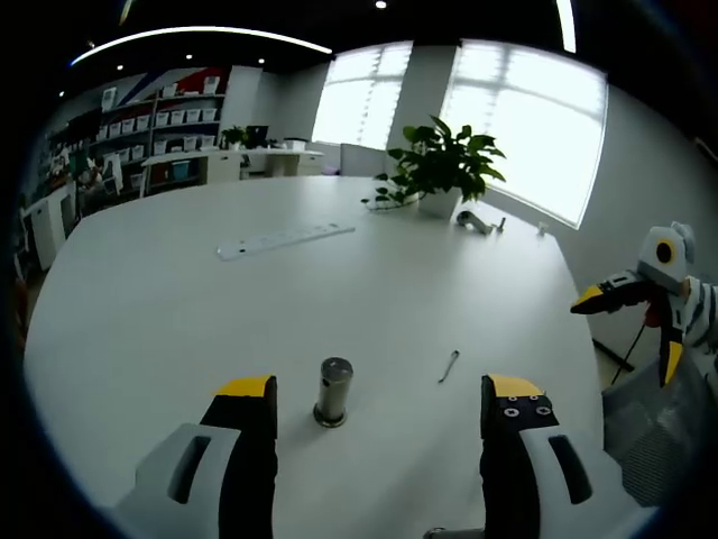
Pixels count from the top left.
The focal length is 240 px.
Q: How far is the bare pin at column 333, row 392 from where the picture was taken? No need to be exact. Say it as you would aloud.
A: One hundred thirty-one millimetres
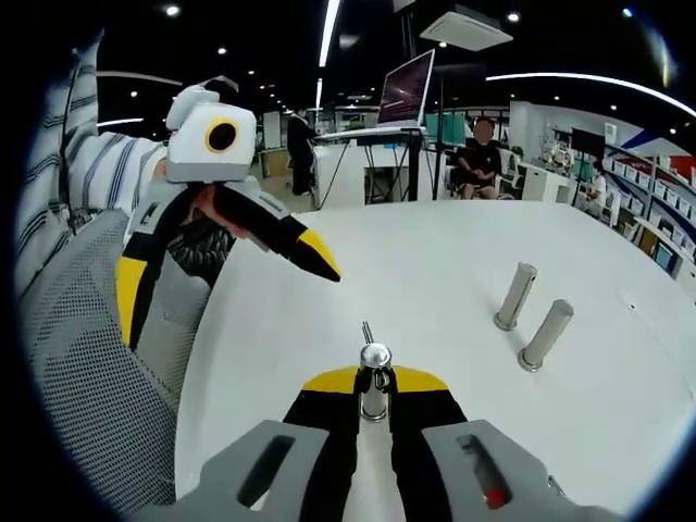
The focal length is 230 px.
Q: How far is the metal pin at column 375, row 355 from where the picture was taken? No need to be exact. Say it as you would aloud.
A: Ninety-eight millimetres
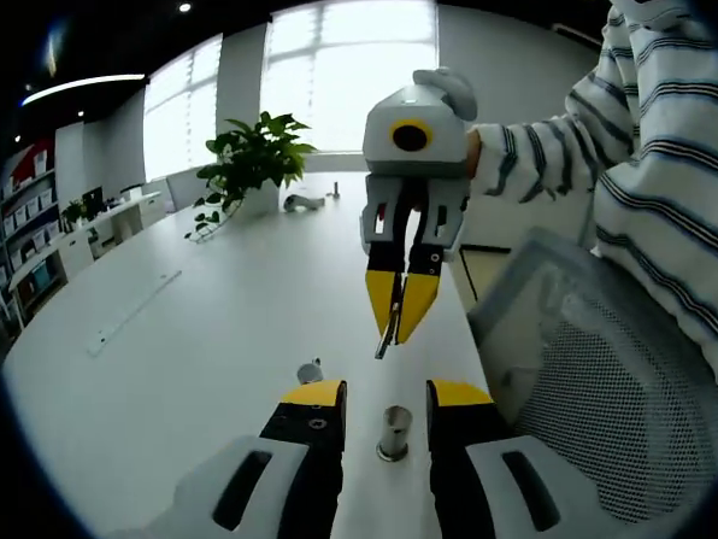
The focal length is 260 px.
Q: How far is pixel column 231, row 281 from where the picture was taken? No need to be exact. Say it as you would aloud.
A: Four hundred thirty-five millimetres
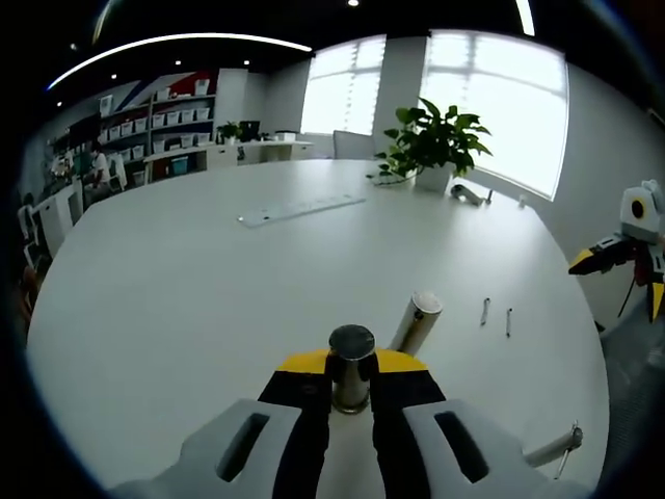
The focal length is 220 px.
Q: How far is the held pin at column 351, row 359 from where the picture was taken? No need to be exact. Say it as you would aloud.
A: Eighty-three millimetres
